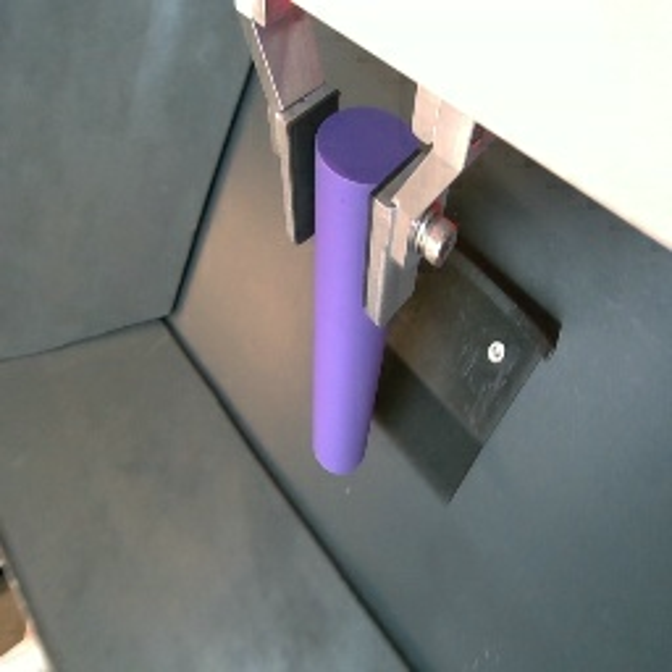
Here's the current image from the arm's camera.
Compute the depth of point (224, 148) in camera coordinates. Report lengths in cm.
Roughly 37.7 cm from the viewpoint.
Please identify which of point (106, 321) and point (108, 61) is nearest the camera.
The closer one is point (108, 61).
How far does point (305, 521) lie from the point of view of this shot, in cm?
Approximately 37.0 cm.
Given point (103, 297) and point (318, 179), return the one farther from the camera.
Point (103, 297) is further away.
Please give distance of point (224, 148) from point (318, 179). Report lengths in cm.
I get 28.0 cm.
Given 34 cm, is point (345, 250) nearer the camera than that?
yes
